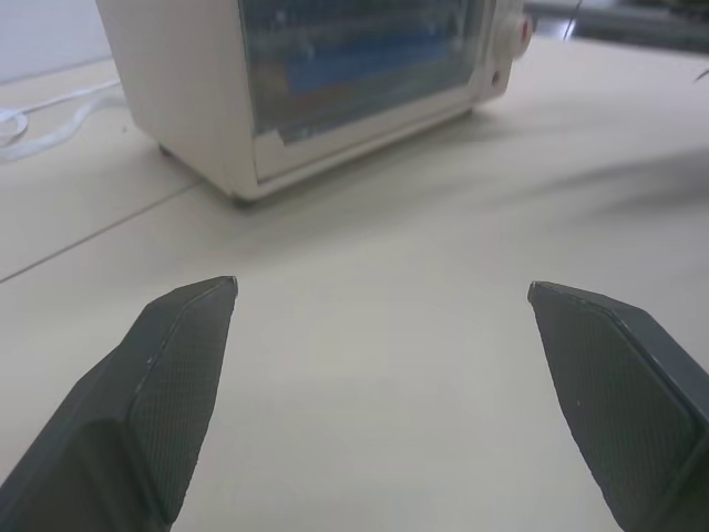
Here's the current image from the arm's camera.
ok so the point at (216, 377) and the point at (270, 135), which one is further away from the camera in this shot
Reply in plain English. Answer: The point at (270, 135) is the more distant one.
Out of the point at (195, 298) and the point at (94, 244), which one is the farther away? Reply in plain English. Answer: The point at (94, 244).
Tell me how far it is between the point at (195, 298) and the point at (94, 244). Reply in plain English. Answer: The distance is about 9.4 inches.
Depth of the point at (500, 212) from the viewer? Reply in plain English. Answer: Depth: 11.4 inches.
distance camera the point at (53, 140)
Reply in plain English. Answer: Estimated at 15.7 inches.
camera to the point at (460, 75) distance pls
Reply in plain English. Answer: Roughly 13.8 inches.
